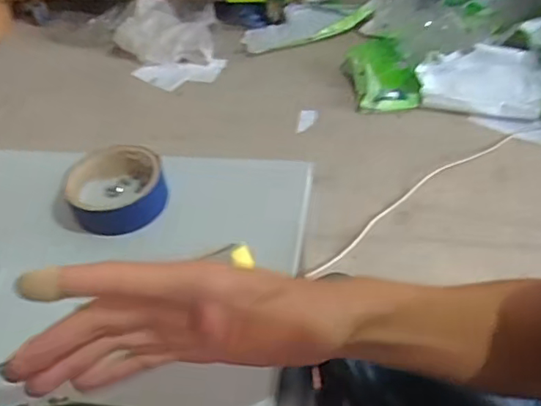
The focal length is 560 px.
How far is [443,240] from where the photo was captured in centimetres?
147.4

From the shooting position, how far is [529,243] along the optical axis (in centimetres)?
148.2

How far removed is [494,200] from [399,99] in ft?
1.681

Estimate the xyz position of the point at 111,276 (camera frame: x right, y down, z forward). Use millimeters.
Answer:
(-75, 35, 266)

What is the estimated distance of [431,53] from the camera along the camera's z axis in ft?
7.199

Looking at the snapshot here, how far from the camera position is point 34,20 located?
2.598 m

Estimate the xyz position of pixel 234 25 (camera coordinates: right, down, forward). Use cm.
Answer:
(-14.7, -73.4, 232.7)

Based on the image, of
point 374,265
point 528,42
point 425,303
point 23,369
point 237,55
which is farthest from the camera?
point 237,55

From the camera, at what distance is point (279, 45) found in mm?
2282

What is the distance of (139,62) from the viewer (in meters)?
2.174

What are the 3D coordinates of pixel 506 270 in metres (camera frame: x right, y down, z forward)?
(0.609, 0.175, 1.456)

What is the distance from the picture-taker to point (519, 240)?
148.3 cm

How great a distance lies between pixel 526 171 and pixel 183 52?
1306 millimetres

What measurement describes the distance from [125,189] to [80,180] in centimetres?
4.3

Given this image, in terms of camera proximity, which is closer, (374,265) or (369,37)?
(374,265)

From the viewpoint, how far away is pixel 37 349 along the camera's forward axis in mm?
274

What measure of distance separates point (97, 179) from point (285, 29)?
1944 millimetres

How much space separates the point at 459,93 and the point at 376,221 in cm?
68.1

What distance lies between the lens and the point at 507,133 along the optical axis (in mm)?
1815

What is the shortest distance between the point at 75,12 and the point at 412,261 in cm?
195.5

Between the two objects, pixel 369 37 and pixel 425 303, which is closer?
pixel 425 303

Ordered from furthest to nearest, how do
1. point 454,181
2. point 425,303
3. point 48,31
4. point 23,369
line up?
point 48,31 > point 454,181 > point 425,303 > point 23,369

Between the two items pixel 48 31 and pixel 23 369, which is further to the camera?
pixel 48 31
